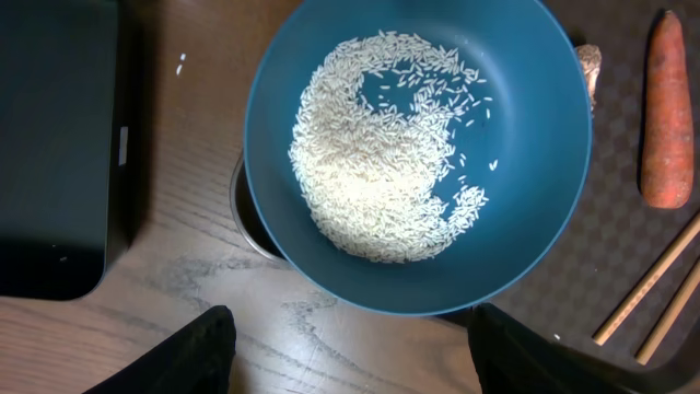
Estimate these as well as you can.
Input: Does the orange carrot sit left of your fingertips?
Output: No
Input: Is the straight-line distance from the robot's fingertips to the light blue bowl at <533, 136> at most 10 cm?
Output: No
